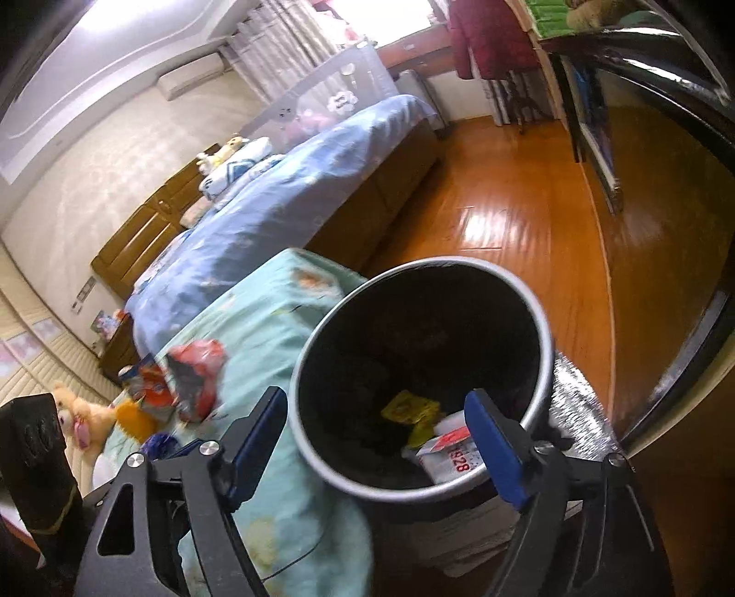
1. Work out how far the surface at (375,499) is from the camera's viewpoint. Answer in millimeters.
Approximately 133 mm.
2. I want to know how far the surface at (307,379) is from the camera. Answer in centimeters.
Depth: 23.1 cm.
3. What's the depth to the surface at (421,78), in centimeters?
The camera is 164.1 cm from the surface at (421,78).
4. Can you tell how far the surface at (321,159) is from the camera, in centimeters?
Looks like 85.0 cm.
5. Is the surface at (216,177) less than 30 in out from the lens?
no
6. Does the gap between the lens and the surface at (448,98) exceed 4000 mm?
no
